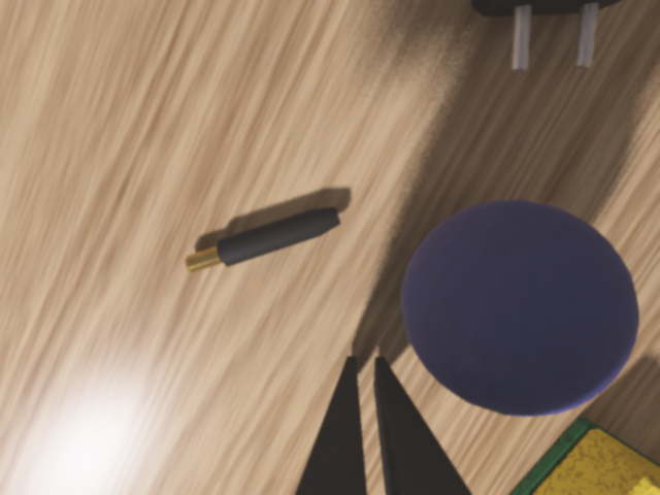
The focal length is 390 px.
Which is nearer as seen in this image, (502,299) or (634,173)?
(502,299)

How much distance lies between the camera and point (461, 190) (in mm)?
125

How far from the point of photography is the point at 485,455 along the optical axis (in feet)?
0.513

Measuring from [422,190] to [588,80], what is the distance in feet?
0.204

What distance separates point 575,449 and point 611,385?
29 millimetres

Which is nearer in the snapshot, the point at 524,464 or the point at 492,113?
the point at 492,113

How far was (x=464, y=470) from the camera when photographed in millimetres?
157

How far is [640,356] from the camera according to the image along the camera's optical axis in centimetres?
15.4

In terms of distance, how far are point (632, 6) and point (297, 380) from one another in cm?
15.9

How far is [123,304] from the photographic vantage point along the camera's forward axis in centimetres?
12.0

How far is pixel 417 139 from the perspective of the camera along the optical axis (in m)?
0.119

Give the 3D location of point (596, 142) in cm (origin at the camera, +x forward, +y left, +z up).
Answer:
(12.7, -8.8, 3.5)

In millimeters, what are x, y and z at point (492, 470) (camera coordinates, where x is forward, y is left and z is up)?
(159, -67, -92)

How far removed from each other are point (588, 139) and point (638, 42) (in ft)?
0.103

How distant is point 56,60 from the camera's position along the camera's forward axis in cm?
10.1

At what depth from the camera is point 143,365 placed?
0.127 metres

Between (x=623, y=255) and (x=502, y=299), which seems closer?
(x=502, y=299)
